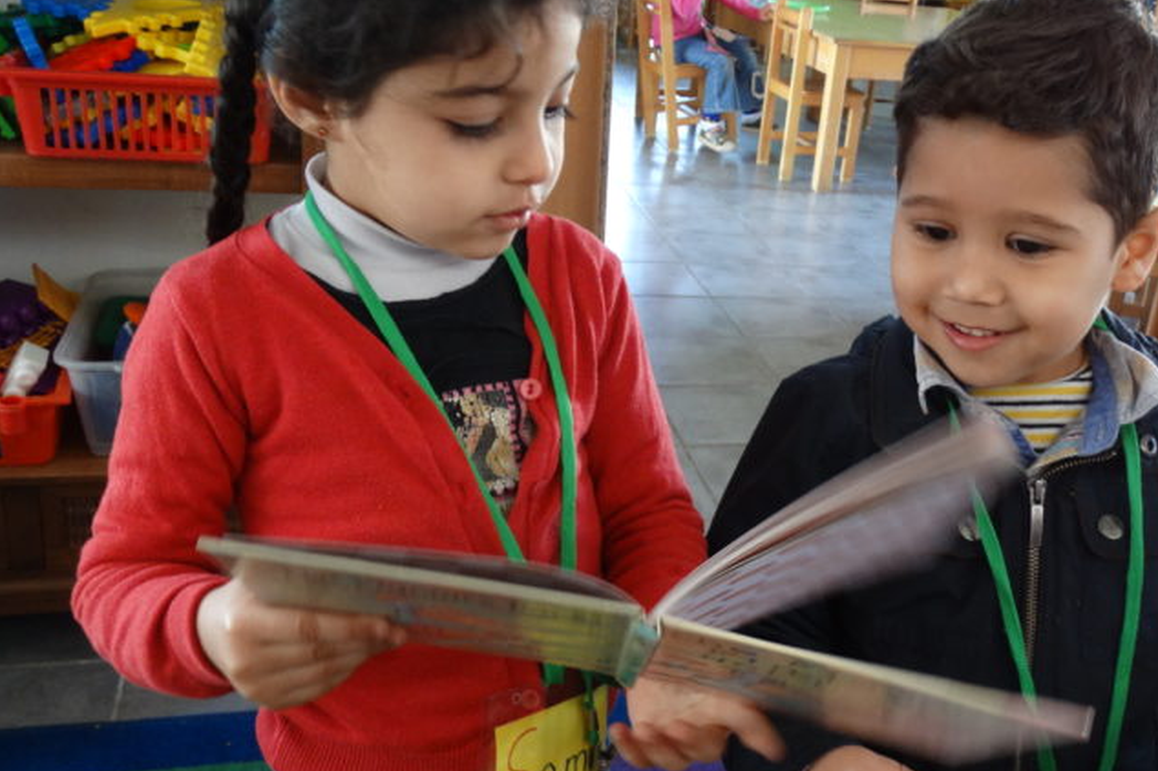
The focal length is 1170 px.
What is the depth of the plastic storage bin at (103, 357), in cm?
185.9
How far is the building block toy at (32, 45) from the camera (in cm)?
162.5
